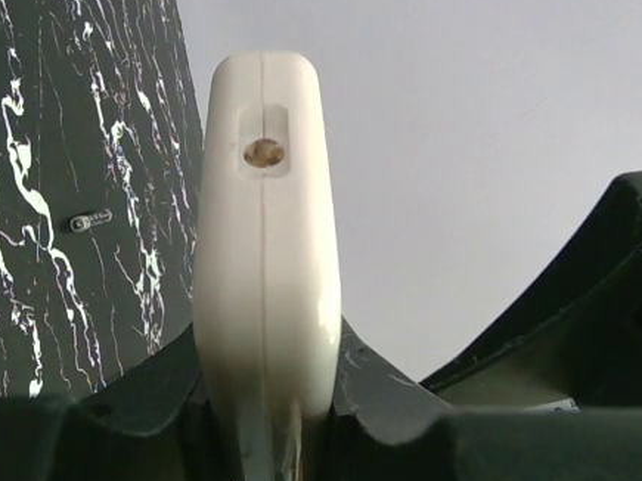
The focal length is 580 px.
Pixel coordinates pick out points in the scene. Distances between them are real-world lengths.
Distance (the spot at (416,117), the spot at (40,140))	51.4 centimeters
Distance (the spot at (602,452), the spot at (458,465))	0.8 centimeters
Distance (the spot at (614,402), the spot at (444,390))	5.8 centimeters
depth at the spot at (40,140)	33.1 centimeters
